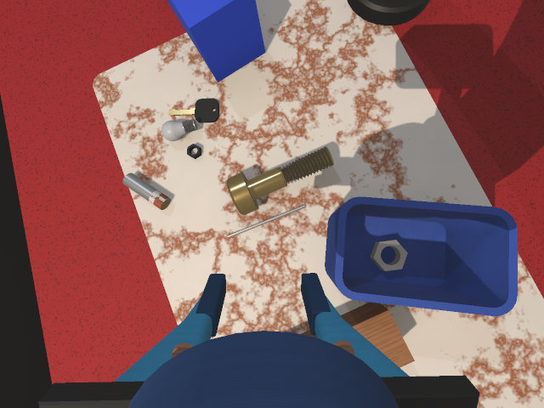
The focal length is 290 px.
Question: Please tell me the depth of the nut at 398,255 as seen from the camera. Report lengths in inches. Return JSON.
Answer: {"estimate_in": 10.4}

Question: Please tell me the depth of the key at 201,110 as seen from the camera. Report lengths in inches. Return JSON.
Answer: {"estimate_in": 12.1}

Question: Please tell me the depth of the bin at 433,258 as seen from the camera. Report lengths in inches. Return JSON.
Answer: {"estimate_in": 10.5}

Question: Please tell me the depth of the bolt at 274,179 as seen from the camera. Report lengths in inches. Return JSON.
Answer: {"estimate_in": 10.4}

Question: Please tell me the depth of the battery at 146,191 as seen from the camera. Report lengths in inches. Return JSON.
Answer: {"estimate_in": 11.5}

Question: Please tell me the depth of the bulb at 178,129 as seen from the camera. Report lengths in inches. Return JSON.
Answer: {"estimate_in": 11.5}

